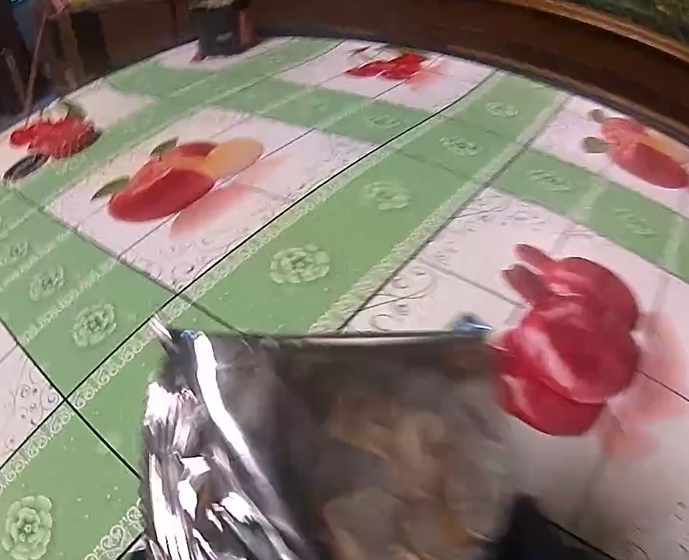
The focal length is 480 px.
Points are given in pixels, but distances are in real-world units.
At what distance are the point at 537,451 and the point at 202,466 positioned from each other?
9.4 cm

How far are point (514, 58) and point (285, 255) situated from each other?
92.1cm

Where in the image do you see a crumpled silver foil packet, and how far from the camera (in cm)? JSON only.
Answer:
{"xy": [311, 419], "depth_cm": 8.6}

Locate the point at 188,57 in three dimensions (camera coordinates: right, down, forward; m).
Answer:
(-0.152, -0.229, 0.424)

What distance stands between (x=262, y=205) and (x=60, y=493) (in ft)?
0.480

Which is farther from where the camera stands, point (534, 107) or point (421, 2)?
point (421, 2)

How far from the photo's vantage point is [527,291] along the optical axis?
6.72 inches

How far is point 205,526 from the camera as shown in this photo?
7.8cm

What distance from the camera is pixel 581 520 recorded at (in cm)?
10.8

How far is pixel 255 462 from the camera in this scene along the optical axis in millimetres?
81

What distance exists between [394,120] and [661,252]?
166mm

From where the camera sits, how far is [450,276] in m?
0.177

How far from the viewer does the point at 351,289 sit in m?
0.174

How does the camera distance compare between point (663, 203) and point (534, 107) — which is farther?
point (534, 107)

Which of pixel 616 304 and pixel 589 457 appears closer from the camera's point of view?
pixel 589 457

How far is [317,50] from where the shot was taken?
15.53 inches

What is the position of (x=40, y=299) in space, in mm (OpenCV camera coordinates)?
(-134, 2, 182)

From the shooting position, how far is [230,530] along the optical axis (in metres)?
0.077
